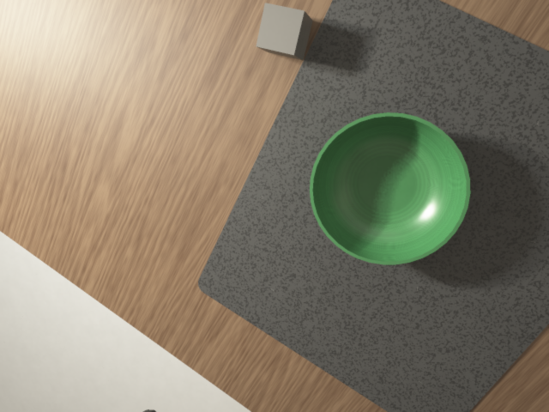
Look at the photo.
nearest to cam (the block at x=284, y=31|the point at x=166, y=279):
the block at x=284, y=31
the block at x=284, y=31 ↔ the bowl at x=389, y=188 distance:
17.5cm
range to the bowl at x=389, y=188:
37.8cm
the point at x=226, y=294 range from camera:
46.3cm
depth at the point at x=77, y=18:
44.2cm
